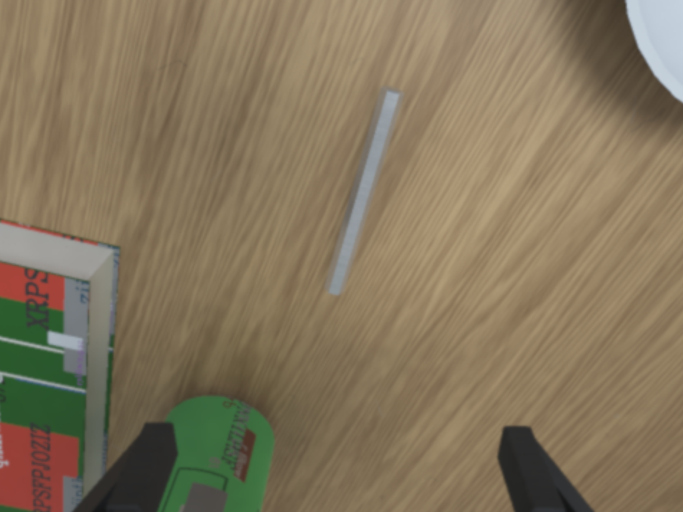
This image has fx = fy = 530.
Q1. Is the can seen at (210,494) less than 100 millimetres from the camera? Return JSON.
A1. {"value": false}

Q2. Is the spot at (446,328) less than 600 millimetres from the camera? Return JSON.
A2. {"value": true}

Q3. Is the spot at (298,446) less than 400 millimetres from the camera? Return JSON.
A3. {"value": true}

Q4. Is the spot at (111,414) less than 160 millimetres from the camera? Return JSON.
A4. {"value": false}

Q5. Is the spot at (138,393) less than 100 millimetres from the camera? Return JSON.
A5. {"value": false}

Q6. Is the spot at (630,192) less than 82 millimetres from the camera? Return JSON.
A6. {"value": false}

